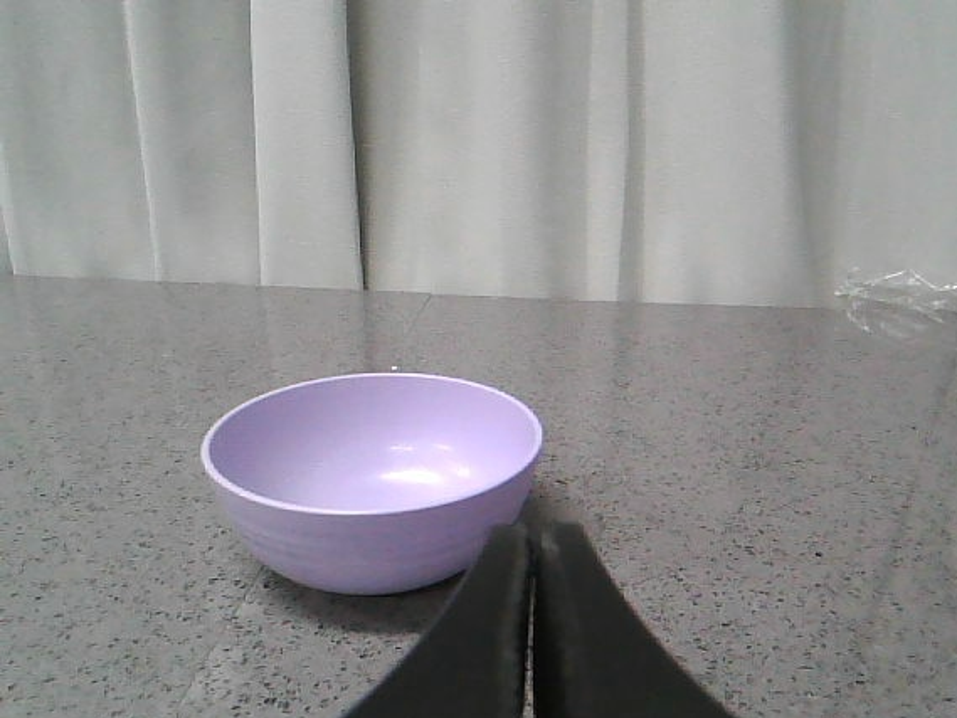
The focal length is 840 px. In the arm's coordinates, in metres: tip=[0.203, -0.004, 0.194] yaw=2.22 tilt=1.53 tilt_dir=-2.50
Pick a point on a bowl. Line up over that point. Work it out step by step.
Bowl: pixel (372, 478)
Spot straight below the gripper: below the picture
Error right in the picture ≈ -0.064 m
Error up in the picture ≈ 0.236 m
Picture right, in the arm's axes = (cos(yaw), sin(yaw)) = (cos(2.22), sin(2.22)) = (-0.605, 0.797)
Picture up, in the arm's axes = (-sin(yaw), cos(yaw)) = (-0.797, -0.605)
Move = error right × picture right + error up × picture up = -0.064 × (-0.605, 0.797) + 0.236 × (-0.797, -0.605) = (-0.149, -0.194) m
Goal = tip + move = (0.203, -0.004) + (-0.149, -0.194) = (0.054, -0.198) m
Distance to move = √((-0.149)² + (-0.194)²) = 0.245 m
Already lined up (within 0.02 m)? 0.245 ≥ 0.02, so no
